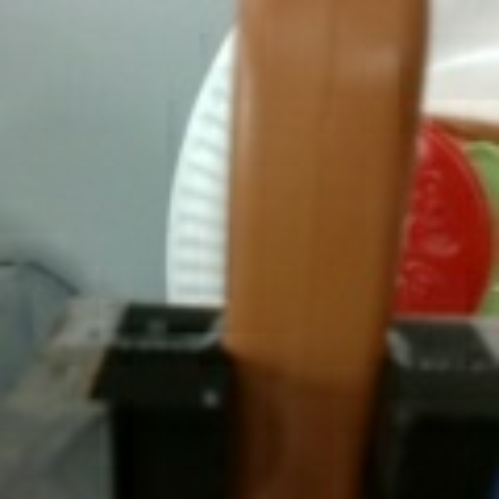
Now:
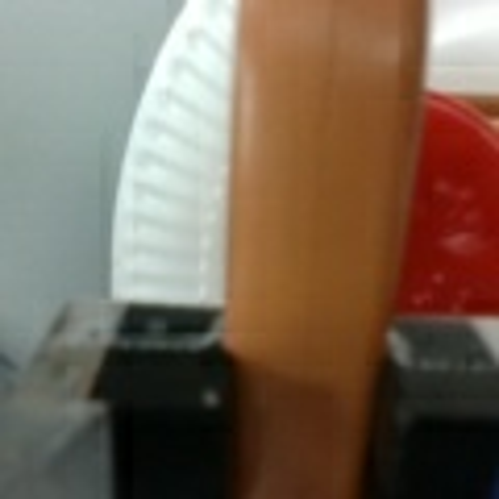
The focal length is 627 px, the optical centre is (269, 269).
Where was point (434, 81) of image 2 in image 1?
[436, 98]
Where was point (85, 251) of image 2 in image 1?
[149, 214]
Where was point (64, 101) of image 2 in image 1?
[139, 85]
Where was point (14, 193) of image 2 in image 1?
[95, 159]
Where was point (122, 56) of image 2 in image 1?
[188, 50]
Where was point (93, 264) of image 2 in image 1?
[155, 225]
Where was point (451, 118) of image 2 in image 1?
[431, 140]
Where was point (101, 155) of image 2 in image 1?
[166, 134]
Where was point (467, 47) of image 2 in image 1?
[465, 73]
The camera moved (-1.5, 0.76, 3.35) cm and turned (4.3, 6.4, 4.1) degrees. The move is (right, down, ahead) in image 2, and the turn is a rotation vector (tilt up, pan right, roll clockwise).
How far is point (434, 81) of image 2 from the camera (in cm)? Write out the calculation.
Same point in image 1: (436, 98)
Lens distortion: small
Corrected for the turn = (436, 98) rotated by (-4.3, -6.4, -4.1) degrees = (350, 142)
Shift in x = 350 - 434 = -84 px
Pixels from centre = 350 - 269 = 81 px
Depth = (focal length · move right - pixels from centre · move ahead) / shift = (627 · (-1.5) - 81 · 3.35) / (-84) = (-940.5 - 271.35) / (-84) = -1211.85 / (-84) = 14.4 cm
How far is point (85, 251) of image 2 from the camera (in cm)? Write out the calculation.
Same point in image 1: (149, 214)
Lens distortion: small
Corrected for the turn = (149, 214) rotated by (-4.3, -6.4, -4.1) degrees = (73, 272)
Shift in y = 272 - 251 = 21 px
Pixels from centre = 272 - 269 = 3 px
Depth = (focal length · move down - pixels from centre · move ahead) / shift = (627 · 0.76 - 3 · 3.35) / 21 = (476.52 - 10.05) / 21 = 466.47 / 21 = 22.2 cm
